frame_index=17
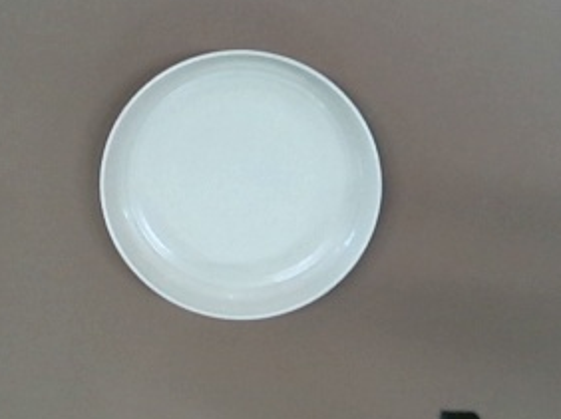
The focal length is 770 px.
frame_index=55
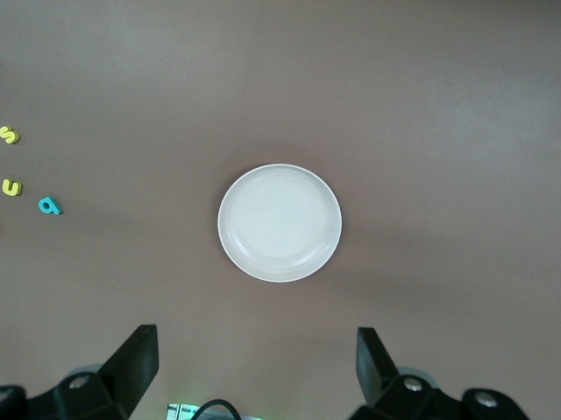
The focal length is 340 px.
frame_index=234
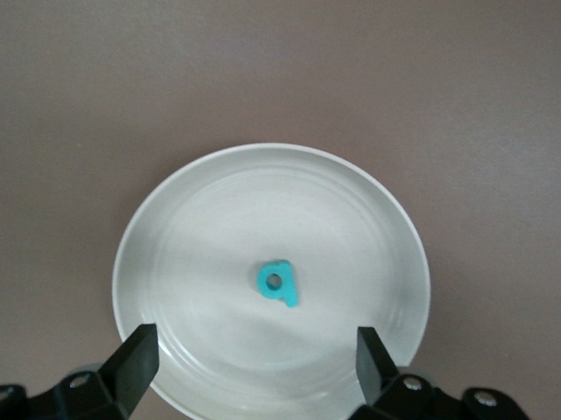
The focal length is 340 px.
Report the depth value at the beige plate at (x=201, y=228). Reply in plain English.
Roughly 8.7 inches from the viewpoint.
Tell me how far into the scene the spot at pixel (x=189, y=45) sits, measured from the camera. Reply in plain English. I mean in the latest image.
Roughly 8.1 inches from the viewpoint.
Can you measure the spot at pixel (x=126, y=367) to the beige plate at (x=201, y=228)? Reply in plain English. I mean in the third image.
4.4 inches
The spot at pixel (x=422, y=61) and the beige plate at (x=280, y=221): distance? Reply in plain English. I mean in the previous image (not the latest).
Around 12.9 inches, point to point.
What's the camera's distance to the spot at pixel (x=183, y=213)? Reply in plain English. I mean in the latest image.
About 8.5 inches.
